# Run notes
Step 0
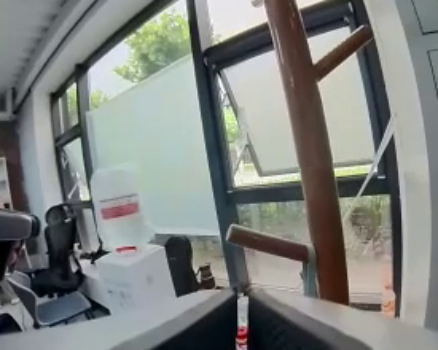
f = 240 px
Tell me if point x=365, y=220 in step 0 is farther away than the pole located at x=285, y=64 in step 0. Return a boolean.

true

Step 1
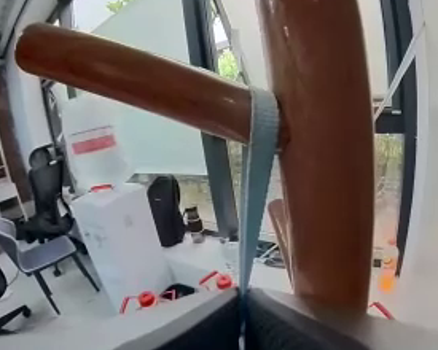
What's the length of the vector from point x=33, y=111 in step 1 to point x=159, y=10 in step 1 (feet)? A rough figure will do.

8 feet

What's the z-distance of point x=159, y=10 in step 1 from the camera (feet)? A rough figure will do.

4 feet

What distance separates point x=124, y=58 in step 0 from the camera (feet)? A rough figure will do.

7 feet

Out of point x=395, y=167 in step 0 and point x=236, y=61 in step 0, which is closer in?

point x=395, y=167 in step 0

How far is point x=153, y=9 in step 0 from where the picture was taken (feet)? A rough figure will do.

6 feet

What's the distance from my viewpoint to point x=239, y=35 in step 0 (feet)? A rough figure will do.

4 feet

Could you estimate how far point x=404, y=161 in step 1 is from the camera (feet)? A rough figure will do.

3 feet

